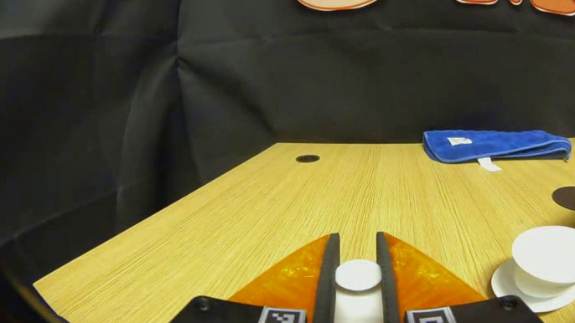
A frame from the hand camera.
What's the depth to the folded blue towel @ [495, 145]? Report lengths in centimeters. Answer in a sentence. Its depth is about 46.6 cm.
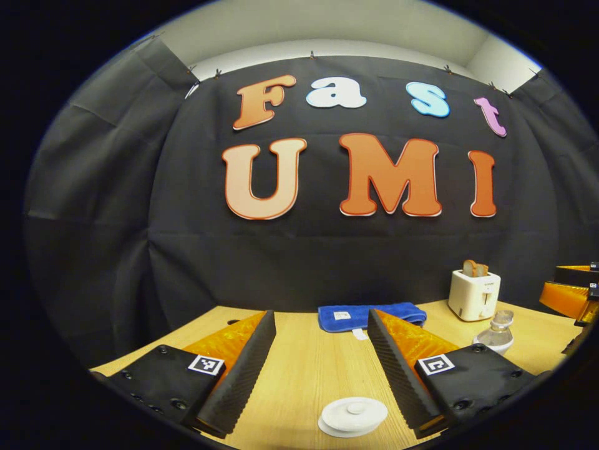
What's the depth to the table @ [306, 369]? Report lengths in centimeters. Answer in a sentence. Its depth is about 33.3 cm.
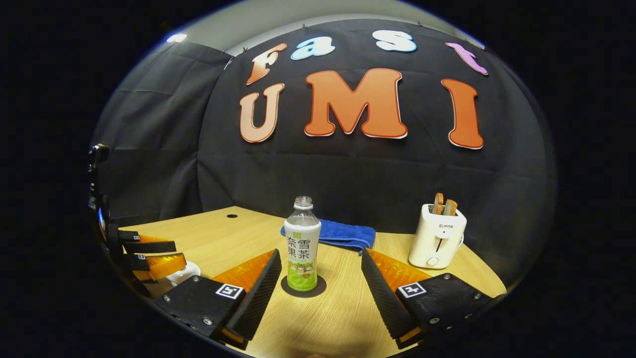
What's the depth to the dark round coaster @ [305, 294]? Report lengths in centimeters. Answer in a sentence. Its depth is about 21.2 cm.
